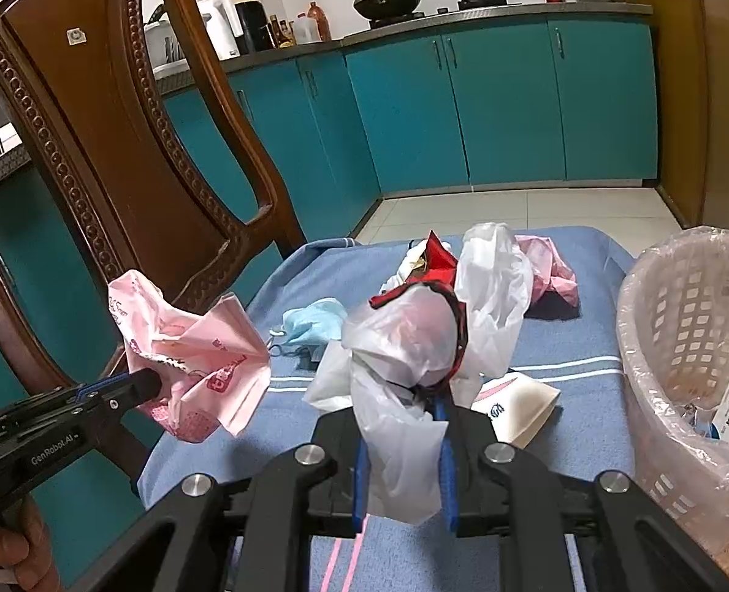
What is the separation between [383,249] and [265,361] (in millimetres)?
340

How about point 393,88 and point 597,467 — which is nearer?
point 597,467

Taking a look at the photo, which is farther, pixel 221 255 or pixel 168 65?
pixel 168 65

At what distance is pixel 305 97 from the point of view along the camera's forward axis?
115.3 centimetres

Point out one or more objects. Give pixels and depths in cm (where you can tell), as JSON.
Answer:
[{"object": "bunched white plastic bag", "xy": [404, 354], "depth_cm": 10.5}, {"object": "blue cloth", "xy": [564, 379]}]

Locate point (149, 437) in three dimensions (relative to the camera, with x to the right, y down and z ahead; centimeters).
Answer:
(-23.0, 14.8, 33.2)

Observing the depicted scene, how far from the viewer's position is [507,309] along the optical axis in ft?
0.46

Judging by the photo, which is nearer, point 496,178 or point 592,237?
point 592,237

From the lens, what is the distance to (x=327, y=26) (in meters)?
1.64

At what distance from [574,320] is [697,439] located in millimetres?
170

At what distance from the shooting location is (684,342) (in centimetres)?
29.5

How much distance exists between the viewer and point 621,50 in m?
0.92

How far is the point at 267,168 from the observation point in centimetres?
48.5

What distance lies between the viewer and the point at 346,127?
4.619 feet

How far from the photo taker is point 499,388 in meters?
0.22

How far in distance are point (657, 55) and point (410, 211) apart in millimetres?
1246

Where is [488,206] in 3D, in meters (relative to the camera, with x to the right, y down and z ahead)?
(0.489, -0.359, 1.420)

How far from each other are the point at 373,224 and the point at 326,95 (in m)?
0.57
